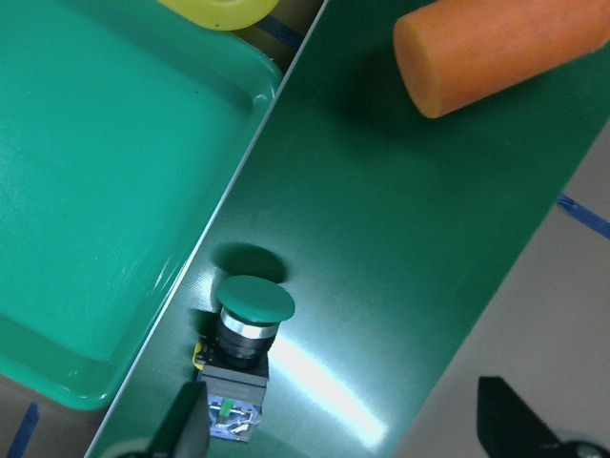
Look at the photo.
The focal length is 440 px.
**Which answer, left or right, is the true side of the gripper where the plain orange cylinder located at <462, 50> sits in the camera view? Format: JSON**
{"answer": "right"}

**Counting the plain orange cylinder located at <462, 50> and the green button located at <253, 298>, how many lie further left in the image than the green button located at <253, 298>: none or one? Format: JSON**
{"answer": "none"}

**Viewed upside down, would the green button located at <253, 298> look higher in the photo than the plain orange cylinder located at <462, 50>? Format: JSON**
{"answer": "yes"}

